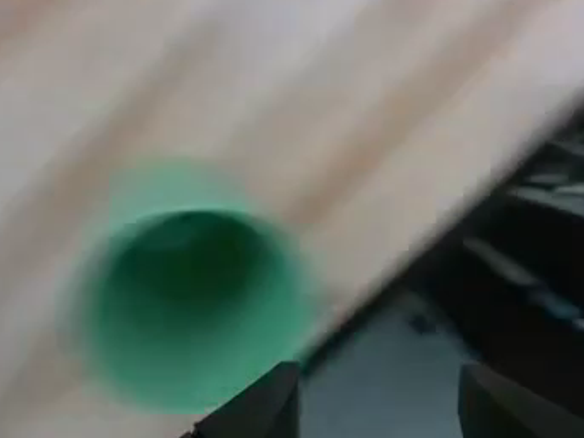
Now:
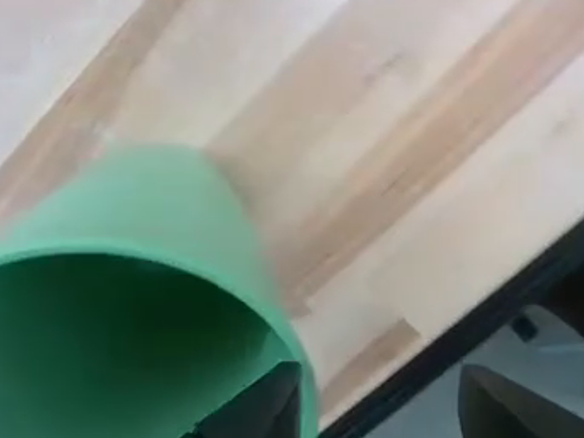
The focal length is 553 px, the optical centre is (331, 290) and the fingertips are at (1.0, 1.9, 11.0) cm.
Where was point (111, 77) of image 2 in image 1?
[135, 108]
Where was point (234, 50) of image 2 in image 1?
[225, 90]
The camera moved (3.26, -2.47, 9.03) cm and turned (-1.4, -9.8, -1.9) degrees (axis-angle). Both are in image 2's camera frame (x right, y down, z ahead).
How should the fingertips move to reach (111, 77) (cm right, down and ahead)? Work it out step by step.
In image 1: (135, 108)
Lens distortion: small
Without the rotation = (135, 108) rotated by (1.4, 9.8, 1.9) degrees = (241, 96)
Parallax in x = 241 - 111 = 130 px
Pixels from centre = 241 - 331 = -90 px
Depth = (focal length · move right - pixels from centre · move ahead) / parallax = (553 · 3.26 - (-90) · 9.03) / 130 = (1802.78 - (-812.7)) / 130 = 2615.48 / 130 = 20.1 cm
Right of the camera = (x - centre x) · depth / focal length = (111 - 331) · 20.1 / 553 = -8.0 cm
Down from the camera = (y - centre y) · depth / focal length = (77 - 290) · 20.1 / 553 = -7.7 cm
From the fingertips = (right, down, depth) - fingertips = (-8.0, -7.7, 20.1) - (1.0, 1.9, 11.0) = (-9.0, -9.6, 9.1) cm
If I closed now, would that point be between the fingertips? no
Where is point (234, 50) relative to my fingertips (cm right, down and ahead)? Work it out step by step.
In image 1: (225, 90)
Lens distortion: small
Without the rotation = (225, 90) rotated by (1.4, 9.8, 1.9) degrees = (327, 76)
Parallax in x = 327 - 234 = 93 px
Pixels from centre = 327 - 331 = -4 px
Depth = (focal length · move right - pixels from centre · move ahead) / parallax = (553 · 3.26 - (-4) · 9.03) / 93 = (1802.78 - (-36.12)) / 93 = 1838.9 / 93 = 19.8 cm
Right of the camera = (x - centre x) · depth / focal length = (234 - 331) · 19.8 / 553 = -3.5 cm
Down from the camera = (y - centre y) · depth / focal length = (50 - 290) · 19.8 / 553 = -8.6 cm
From the fingertips = (right, down, depth) - fingertips = (-3.5, -8.6, 19.8) - (1.0, 1.9, 11.0) = (-4.5, -10.5, 8.8) cm
If I closed now, would that point be between the fingertips? no
